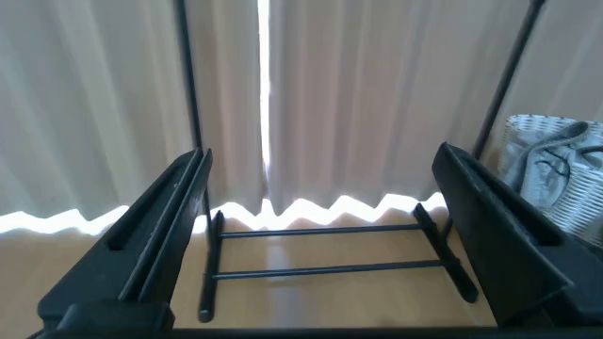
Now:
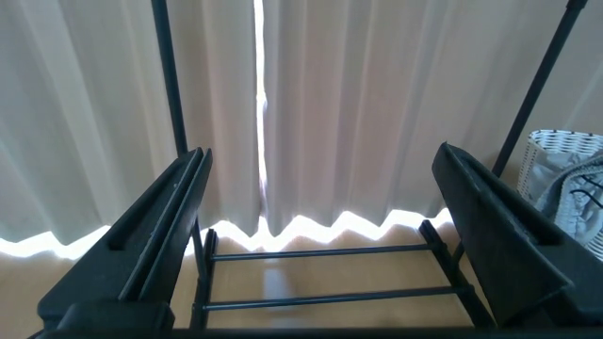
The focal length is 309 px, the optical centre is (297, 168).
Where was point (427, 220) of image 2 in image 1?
[419, 204]
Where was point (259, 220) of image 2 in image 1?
[263, 202]
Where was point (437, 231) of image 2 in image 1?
[428, 212]
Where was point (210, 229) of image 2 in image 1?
[218, 210]
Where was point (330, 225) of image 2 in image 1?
[328, 207]
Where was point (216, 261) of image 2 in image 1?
[223, 238]
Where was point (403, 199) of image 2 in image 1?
[397, 184]
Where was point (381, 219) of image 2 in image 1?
[376, 202]
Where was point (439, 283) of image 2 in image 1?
[429, 257]
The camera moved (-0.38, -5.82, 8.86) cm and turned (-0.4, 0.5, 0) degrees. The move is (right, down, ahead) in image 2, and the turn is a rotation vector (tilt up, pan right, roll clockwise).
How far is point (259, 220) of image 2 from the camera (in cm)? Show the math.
Match in image 1: (263, 202)
Lens distortion: small
With the camera's turn undone = (263, 202) rotated by (0.4, -0.5, 0) degrees = (260, 200)
Disparity in y = 200 - 220 = -20 px
Pixels from centre = 200 - 168 = 32 px
Depth = (focal length × move down - pixels from centre × move ahead) / disparity = (309 × (-5.82) - 32 × 8.86) / (-20) = (-1798.38 - 283.52) / (-20) = -2081.9 / (-20) = 104.1 cm
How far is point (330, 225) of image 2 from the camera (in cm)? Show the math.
Match in image 1: (328, 207)
Lens distortion: small
With the camera's turn undone = (328, 207) rotated by (0.4, -0.5, 0) degrees = (325, 205)
Disparity in y = 205 - 225 = -20 px
Pixels from centre = 205 - 168 = 37 px
Depth = (focal length × move down - pixels from centre × move ahead) / disparity = (309 × (-5.82) - 37 × 8.86) / (-20) = (-1798.38 - 327.82) / (-20) = -2126.2 / (-20) = 106.3 cm
